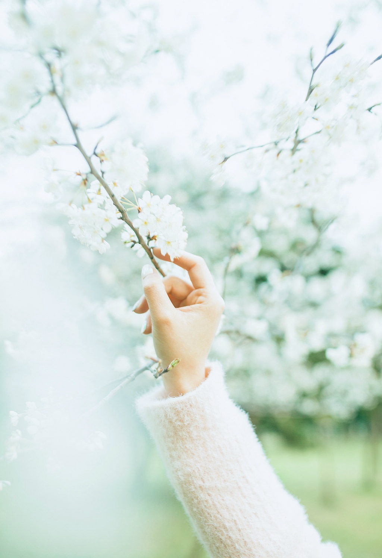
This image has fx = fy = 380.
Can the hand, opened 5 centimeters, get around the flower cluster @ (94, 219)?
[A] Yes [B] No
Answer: B
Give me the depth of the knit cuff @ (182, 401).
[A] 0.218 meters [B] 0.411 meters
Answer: B
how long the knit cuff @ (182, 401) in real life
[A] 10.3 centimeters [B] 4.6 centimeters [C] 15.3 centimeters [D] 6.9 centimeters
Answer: A
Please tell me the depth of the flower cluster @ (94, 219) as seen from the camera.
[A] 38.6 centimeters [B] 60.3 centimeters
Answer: A
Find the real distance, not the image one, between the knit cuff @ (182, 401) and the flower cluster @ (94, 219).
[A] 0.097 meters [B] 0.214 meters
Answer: B
